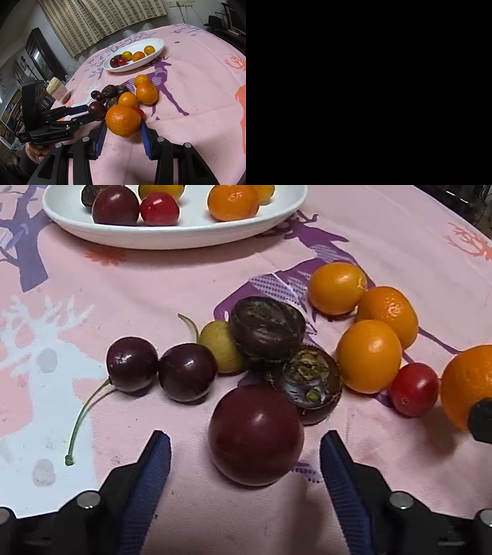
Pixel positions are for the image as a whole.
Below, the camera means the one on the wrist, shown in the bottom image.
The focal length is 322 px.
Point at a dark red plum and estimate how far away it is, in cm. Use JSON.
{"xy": [255, 435], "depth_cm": 11.5}
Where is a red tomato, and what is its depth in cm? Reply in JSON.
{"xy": [414, 382], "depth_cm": 15.3}
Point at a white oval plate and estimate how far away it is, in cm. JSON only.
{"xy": [281, 216], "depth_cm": 22.3}
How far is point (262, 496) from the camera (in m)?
0.131
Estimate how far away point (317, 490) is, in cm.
13.6
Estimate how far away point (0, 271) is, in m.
0.200
